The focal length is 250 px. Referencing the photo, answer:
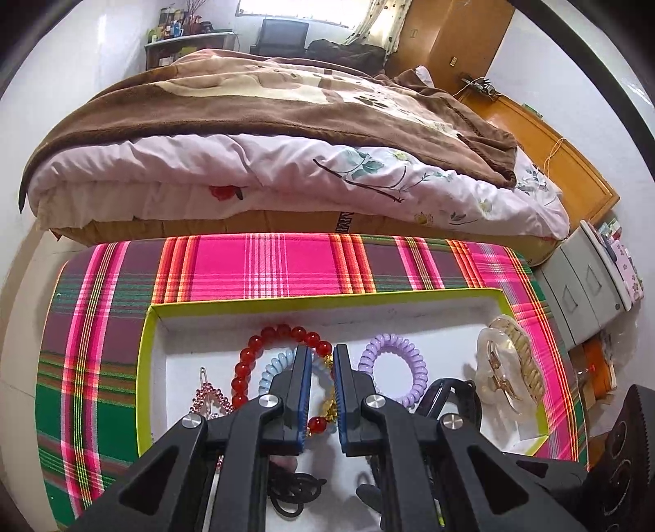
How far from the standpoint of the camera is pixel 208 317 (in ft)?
0.436

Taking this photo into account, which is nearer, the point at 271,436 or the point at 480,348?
the point at 271,436

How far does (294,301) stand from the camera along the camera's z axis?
143 mm

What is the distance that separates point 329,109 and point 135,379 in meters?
0.693

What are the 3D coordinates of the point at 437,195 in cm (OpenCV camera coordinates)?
(24.2, -19.5, 47.8)

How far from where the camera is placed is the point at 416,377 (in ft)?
0.521

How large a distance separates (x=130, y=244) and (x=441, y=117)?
4.977 feet

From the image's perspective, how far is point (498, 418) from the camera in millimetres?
156

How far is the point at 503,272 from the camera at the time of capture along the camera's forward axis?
26.9cm

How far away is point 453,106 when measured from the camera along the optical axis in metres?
1.066

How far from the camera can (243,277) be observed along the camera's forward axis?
0.178m

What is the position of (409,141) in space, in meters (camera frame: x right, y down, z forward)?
(0.238, -0.405, 0.592)

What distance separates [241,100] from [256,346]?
63.3cm

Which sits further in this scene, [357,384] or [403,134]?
[403,134]

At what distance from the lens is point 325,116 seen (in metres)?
0.521

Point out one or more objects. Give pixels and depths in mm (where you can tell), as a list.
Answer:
- red bead bracelet (262, 337)
- purple coil tie (393, 368)
- bed (267, 172): 392 mm
- plaid cloth (267, 266): 188 mm

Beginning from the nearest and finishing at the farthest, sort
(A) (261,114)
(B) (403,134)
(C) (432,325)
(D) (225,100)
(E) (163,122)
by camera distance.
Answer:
(C) (432,325) → (E) (163,122) → (A) (261,114) → (D) (225,100) → (B) (403,134)

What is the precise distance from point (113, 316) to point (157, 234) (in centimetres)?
37.9
